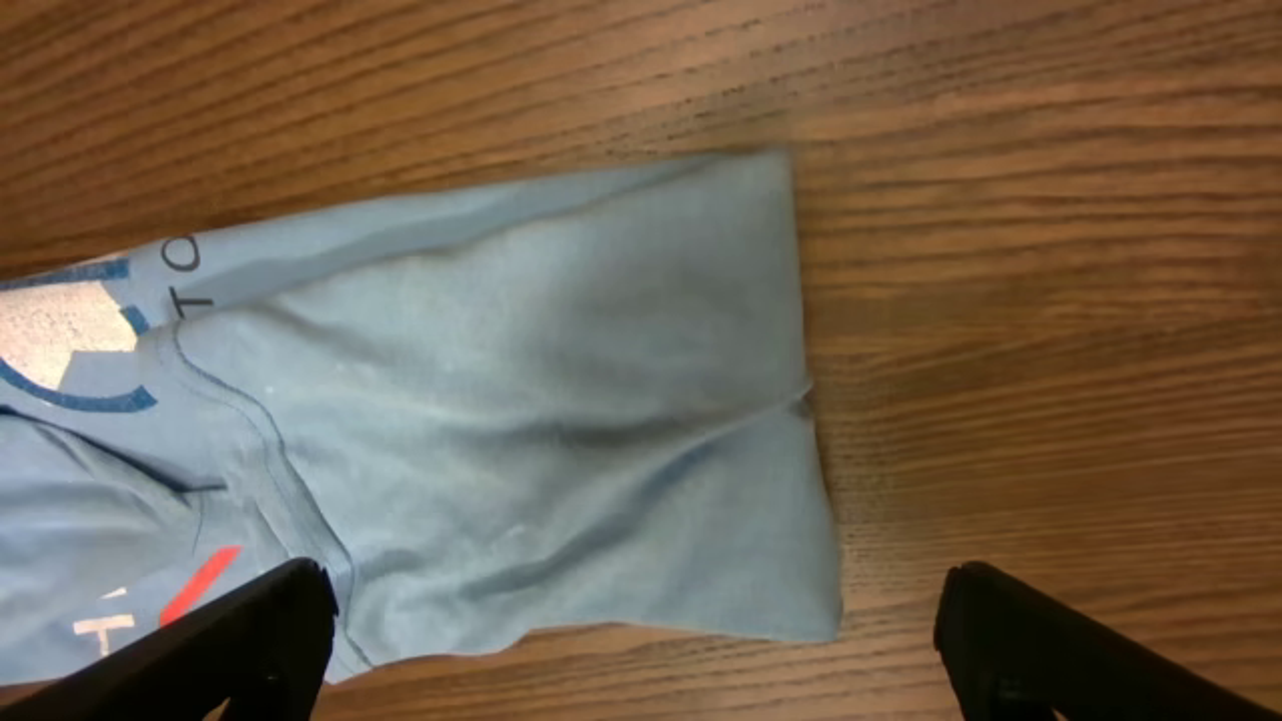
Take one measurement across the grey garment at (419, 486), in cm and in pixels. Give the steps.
Real size ≈ 14.8 cm
Edge pixels: (389, 251), (441, 652)
Size in pixels = √((441 - 389)² + (652 - 251)²) = 404 px
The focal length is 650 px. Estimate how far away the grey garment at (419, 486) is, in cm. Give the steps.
Depth = focal length · real size / size in pixels = 650 · 14.8 / 404 = 23.8 cm
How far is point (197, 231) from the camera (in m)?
0.23
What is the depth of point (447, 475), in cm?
22.5
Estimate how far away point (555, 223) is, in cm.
20.6
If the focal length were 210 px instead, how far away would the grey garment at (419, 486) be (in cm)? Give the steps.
Depth = focal length · real size / size in pixels = 210 · 14.8 / 404 = 7.7 cm
